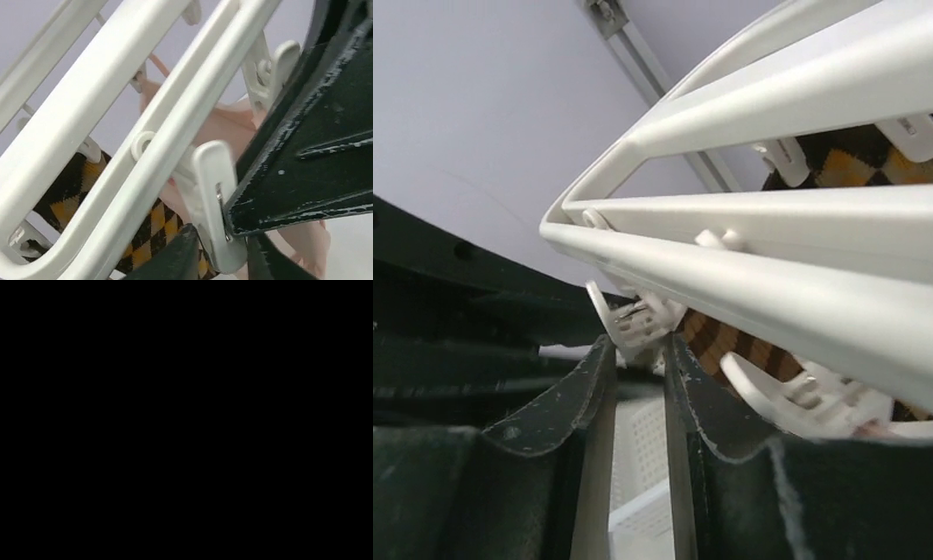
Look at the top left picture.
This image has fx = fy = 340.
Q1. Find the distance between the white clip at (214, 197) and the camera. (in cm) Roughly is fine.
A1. Approx. 13 cm

